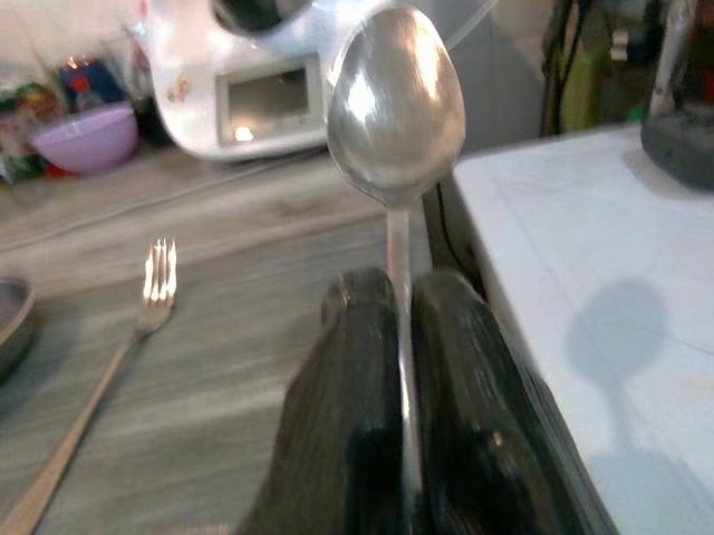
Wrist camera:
Prompt: Looking at this photo, what's the depth of the spot at pixel (x=122, y=65) in cm? A rough figure will do.
Response: Approx. 70 cm.

Prompt: Does the photo show a spoon? Return a boolean.
Response: True

Prompt: How far are the spot at pixel (x=132, y=128) and the spot at pixel (x=618, y=451) from each other in cm? A rough figure will do.
Response: Approx. 68 cm.

